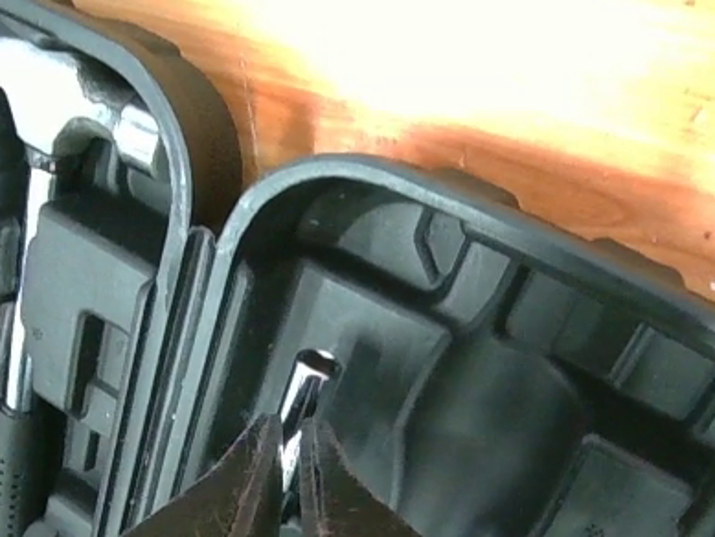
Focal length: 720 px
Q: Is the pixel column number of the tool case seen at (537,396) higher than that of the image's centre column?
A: Yes.
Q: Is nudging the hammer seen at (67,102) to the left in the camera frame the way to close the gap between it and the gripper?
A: No.
